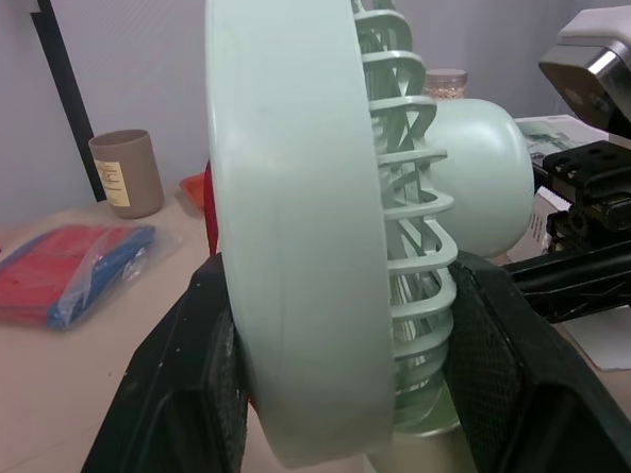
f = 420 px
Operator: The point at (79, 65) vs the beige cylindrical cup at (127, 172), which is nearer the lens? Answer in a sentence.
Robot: In the depth comparison of the point at (79, 65) and the beige cylindrical cup at (127, 172), the closer one is the beige cylindrical cup at (127, 172).
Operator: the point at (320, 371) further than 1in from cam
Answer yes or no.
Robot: Yes.
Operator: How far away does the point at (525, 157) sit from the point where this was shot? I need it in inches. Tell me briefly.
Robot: From the lens, the point at (525, 157) is about 4.7in away.
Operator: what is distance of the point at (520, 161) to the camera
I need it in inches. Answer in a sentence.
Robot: From the viewpoint of this photo, the point at (520, 161) is 4.7in away.
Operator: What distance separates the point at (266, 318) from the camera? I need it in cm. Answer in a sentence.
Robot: The distance between the lens and the point at (266, 318) is 6.5cm.
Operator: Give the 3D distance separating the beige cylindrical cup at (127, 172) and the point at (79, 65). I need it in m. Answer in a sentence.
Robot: Measured point to point, the beige cylindrical cup at (127, 172) and the point at (79, 65) are 0.242m apart.
